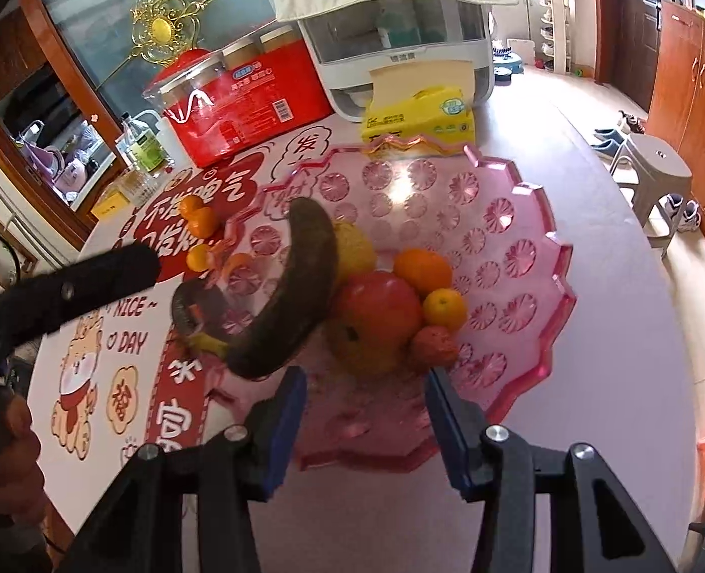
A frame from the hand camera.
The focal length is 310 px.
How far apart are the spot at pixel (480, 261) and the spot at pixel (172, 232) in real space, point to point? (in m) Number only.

0.46

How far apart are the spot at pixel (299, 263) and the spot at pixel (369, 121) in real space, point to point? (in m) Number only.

0.25

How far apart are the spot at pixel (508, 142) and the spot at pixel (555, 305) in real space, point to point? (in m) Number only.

0.28

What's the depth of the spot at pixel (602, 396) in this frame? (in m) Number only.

0.16

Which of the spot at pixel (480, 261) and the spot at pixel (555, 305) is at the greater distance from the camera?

spot at pixel (480, 261)

